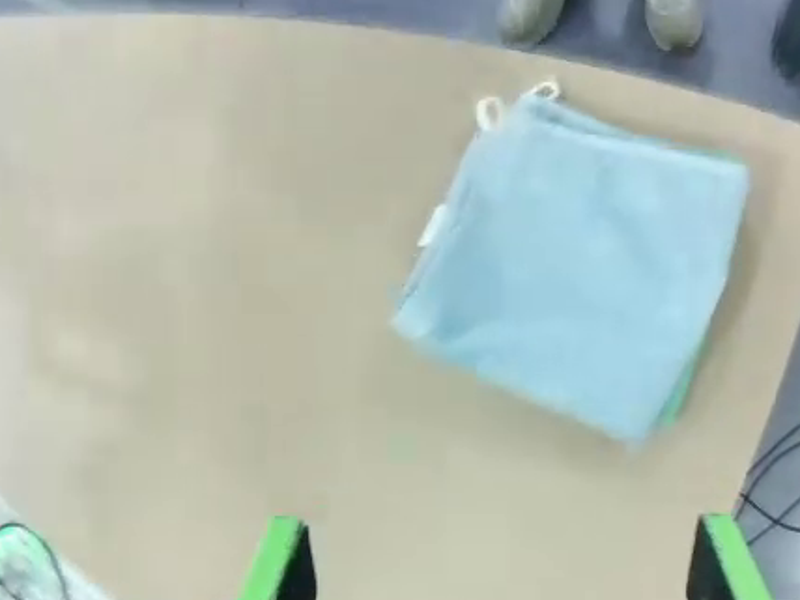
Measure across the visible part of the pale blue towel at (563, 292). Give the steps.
Real span ≈ 18.5 cm
Opposite edges: (519, 393), (634, 135)
Span in the image = √((634 - 519)² + (393 - 135)²) = 282 px
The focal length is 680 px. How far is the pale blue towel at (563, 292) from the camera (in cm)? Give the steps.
Depth = focal length · real span / span in the image = 680 · 18.5 / 282 = 44.6 cm
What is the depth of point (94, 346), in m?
0.618
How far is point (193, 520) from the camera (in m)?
0.582
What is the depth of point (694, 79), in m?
1.264
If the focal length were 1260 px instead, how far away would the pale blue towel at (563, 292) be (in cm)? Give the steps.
Depth = focal length · real span / span in the image = 1260 · 18.5 / 282 = 82.7 cm
